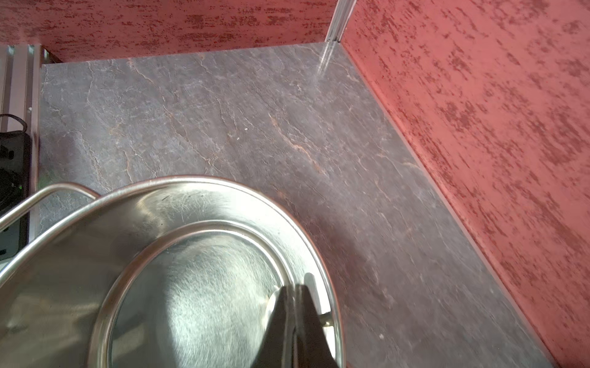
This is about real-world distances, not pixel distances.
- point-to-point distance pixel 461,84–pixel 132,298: 26.0 inches
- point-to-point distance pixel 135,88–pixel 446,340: 28.6 inches
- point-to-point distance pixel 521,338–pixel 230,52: 32.4 inches
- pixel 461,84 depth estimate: 16.2 inches
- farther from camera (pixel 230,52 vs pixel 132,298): Pixel 230,52
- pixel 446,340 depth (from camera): 13.7 inches
